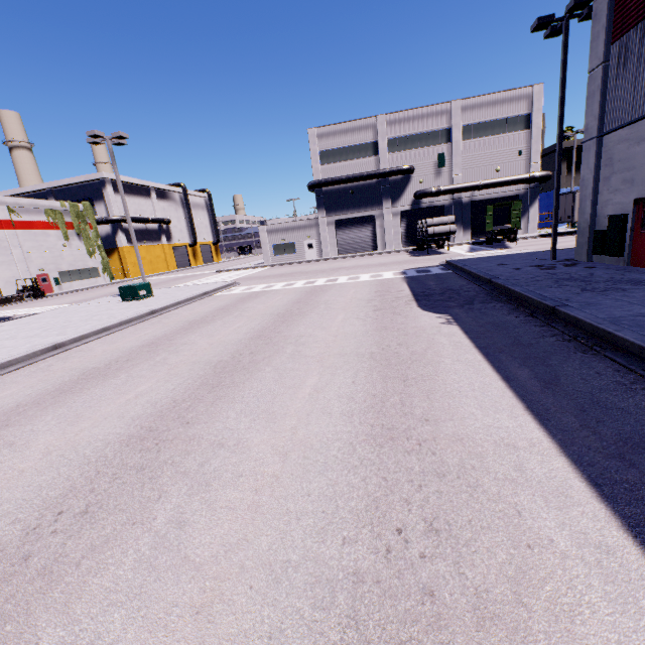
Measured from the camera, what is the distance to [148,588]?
2699 mm

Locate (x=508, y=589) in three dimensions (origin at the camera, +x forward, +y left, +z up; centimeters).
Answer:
(236, -136, -195)

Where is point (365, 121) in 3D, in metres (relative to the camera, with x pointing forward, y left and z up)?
(36.88, -4.90, 22.99)

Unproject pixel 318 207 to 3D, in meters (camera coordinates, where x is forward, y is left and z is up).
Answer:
(40.03, 0.44, 14.32)

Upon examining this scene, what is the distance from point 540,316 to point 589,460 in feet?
18.3

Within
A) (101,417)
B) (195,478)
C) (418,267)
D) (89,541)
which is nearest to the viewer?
(89,541)

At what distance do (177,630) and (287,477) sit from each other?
162 centimetres

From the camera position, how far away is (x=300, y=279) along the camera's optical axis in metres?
23.0

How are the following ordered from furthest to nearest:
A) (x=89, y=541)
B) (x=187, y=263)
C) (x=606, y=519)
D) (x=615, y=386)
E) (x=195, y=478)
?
(x=187, y=263)
(x=615, y=386)
(x=195, y=478)
(x=89, y=541)
(x=606, y=519)

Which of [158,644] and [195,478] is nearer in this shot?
[158,644]

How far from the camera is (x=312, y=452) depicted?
4164 millimetres

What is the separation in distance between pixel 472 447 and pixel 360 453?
134 cm

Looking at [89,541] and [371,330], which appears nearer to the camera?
[89,541]

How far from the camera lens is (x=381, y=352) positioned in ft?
23.9

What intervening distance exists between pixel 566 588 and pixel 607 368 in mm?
4366

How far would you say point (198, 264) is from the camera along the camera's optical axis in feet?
232

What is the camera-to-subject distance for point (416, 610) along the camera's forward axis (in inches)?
90.7

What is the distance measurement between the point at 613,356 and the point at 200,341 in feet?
32.8

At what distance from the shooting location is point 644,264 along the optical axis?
11.3 metres

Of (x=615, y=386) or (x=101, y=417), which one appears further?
(x=101, y=417)

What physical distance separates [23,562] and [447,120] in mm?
43943

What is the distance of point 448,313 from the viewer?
31.7 ft

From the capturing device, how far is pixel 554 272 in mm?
12516
